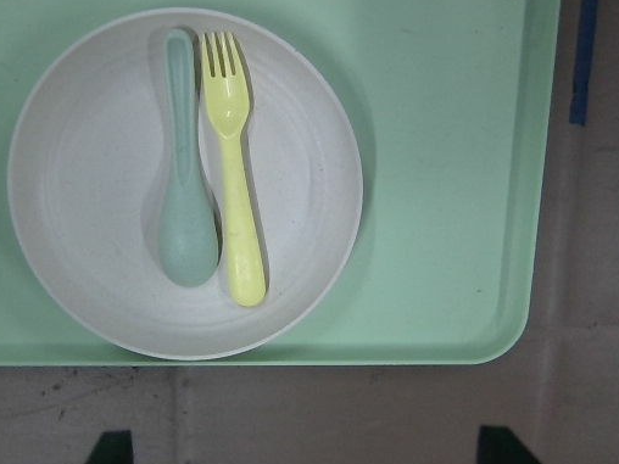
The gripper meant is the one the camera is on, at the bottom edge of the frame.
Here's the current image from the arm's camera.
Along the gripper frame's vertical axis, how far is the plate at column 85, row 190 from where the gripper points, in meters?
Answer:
0.069m up
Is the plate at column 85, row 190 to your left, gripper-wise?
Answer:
yes
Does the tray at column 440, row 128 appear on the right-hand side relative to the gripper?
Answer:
yes
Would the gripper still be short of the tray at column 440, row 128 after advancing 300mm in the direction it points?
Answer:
no
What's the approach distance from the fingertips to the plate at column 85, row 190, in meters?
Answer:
0.180m
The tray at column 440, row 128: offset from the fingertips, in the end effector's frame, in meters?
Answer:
0.094m right / 0.106m up / 0.191m forward
